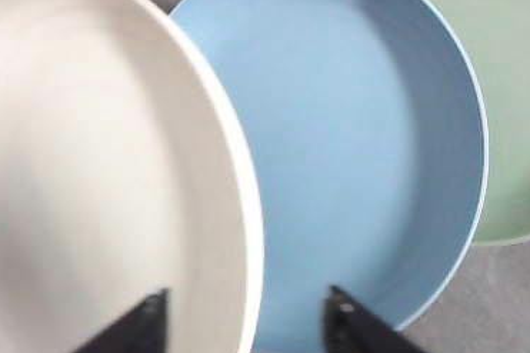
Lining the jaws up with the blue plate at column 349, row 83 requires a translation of 5.1 cm right and 0.2 cm up.
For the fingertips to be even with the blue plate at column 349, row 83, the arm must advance 20.7 cm.
